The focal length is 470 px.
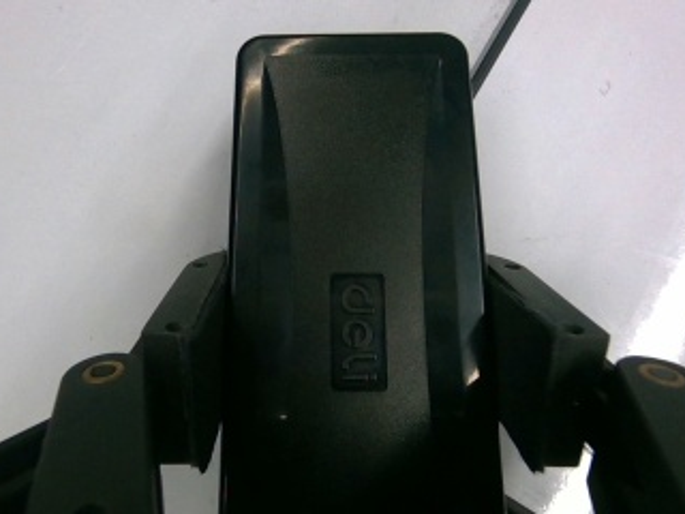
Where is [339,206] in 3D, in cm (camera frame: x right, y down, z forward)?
(-0.1, -0.9, 8.4)

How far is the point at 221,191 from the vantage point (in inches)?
5.30

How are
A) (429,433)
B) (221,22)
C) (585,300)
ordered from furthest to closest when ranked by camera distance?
(221,22)
(585,300)
(429,433)

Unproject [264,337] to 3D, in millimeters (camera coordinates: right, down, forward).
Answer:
(-13, 14, 78)

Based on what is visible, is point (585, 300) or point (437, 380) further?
point (585, 300)

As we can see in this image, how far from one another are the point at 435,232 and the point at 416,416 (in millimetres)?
32

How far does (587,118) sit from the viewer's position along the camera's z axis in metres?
0.12

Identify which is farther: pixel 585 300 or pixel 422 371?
pixel 585 300

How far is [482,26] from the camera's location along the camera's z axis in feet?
0.44

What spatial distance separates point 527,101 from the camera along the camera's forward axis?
0.413ft

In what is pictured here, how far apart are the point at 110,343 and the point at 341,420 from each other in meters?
0.09

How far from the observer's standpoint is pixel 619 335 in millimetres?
112

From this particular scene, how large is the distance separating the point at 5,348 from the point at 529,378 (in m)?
0.14

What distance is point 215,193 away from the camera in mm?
135

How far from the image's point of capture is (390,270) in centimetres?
8.2

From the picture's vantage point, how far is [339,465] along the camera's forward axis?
0.240 ft

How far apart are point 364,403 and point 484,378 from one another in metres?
0.02
